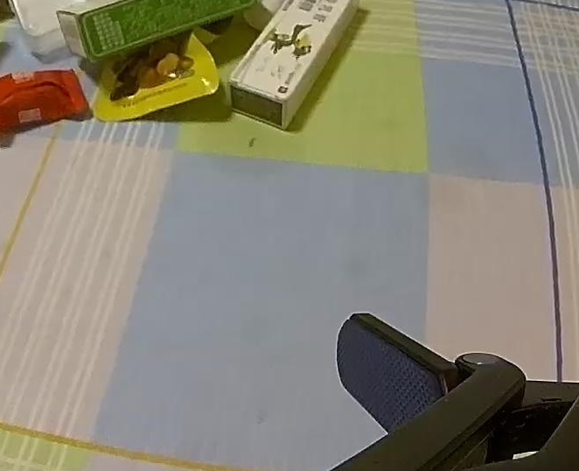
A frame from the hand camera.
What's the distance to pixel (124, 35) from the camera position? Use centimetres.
35.6 cm.
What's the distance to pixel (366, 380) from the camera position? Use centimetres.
12.6 cm.
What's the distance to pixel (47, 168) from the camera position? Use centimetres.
36.0 cm.
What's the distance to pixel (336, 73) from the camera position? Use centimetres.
41.0 cm.
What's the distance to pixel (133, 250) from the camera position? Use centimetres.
33.6 cm.
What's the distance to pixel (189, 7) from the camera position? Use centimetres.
37.1 cm.
